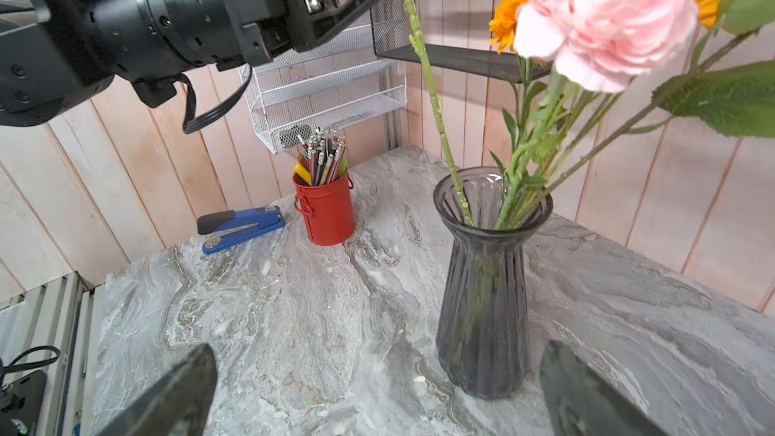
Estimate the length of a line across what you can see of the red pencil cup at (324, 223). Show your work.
True size ~ 10.9 cm
Opposite edges: (323, 185), (326, 245)
Size in pixels = sqrt((326 - 323)**2 + (245 - 185)**2) = 60 px
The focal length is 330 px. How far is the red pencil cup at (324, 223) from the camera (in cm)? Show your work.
Depth = focal length * true size / size in pixels = 330 * 10.9 / 60 = 60.0 cm
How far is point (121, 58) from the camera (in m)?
0.19
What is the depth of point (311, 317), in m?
0.47
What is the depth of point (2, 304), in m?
0.57
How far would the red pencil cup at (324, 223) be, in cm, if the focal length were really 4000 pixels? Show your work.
Depth = focal length * true size / size in pixels = 4000 * 10.9 / 60 = 726.7 cm
